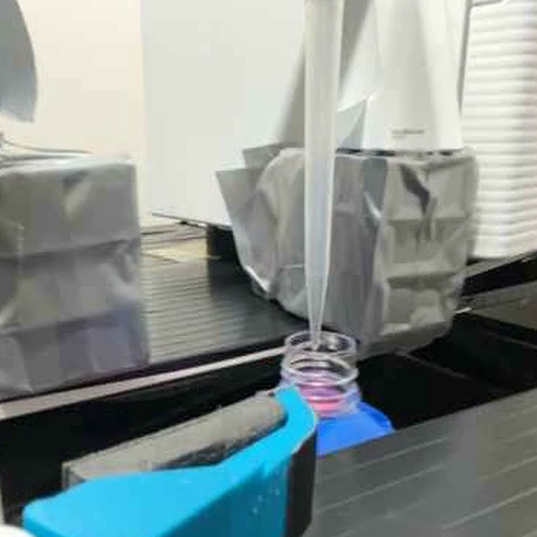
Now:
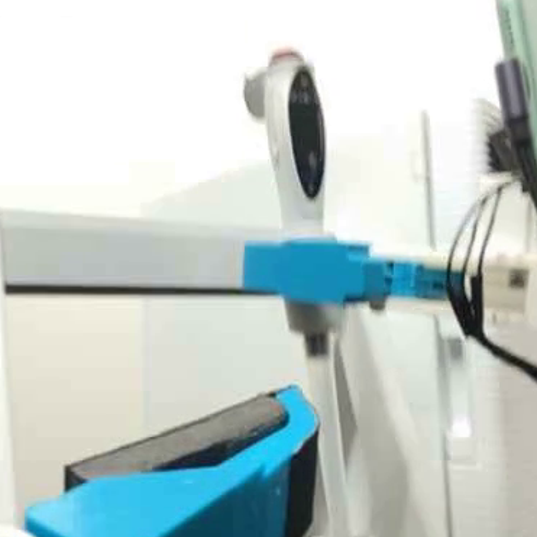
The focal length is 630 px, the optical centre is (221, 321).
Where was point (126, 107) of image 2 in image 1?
out of view
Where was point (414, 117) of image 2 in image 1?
out of view
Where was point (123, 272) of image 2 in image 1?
out of view
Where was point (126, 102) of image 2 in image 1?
out of view
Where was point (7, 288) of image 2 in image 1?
out of view
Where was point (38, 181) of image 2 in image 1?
out of view
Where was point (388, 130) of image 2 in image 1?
out of view
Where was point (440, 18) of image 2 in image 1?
out of view
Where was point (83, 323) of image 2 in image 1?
out of view
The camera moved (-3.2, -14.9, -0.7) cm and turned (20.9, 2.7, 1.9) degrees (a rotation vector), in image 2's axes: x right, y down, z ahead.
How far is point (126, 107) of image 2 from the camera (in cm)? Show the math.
Match in image 1: out of view, so can't triangulate
Estimated depth ≈ 106.2 cm
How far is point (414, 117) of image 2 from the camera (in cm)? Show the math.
Match in image 1: out of view, so can't triangulate
Estimated depth ≈ 48.4 cm
